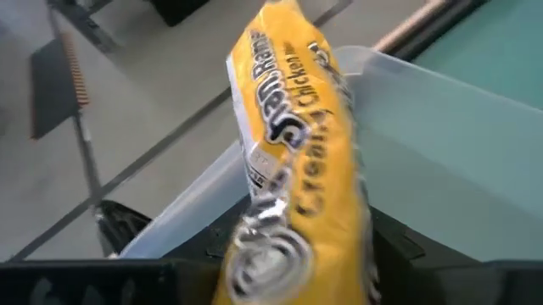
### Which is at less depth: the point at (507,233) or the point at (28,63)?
The point at (507,233)

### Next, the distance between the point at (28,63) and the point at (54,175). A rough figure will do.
Roughly 1.9 metres

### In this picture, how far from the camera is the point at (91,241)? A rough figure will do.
Roughly 1.4 metres

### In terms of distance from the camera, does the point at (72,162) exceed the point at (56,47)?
No

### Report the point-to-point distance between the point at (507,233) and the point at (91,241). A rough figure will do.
Roughly 1.7 metres

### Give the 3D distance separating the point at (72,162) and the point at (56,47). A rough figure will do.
Roughly 1.8 metres

